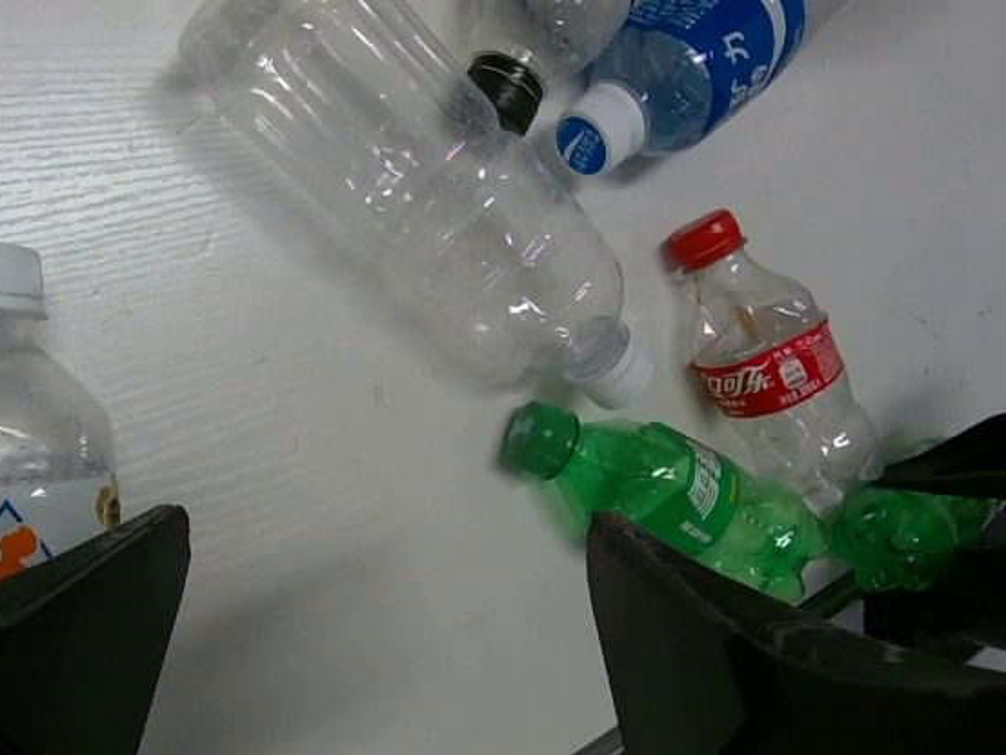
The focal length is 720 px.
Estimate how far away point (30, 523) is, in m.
0.17
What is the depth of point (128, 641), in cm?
12.0
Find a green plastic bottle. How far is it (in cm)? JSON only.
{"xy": [744, 526], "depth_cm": 31.8}
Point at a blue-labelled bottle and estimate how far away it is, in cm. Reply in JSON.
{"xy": [688, 62], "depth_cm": 27.7}
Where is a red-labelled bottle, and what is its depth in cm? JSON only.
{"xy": [764, 353], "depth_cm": 33.6}
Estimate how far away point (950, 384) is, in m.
0.51
